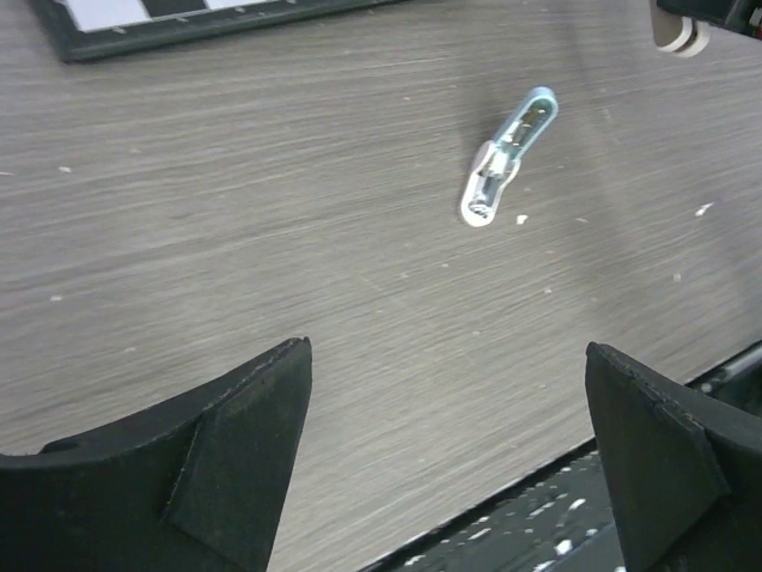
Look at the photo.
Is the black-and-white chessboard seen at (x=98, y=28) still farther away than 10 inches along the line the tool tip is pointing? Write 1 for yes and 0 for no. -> 0
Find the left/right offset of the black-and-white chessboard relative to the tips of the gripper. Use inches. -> 7.7 inches left
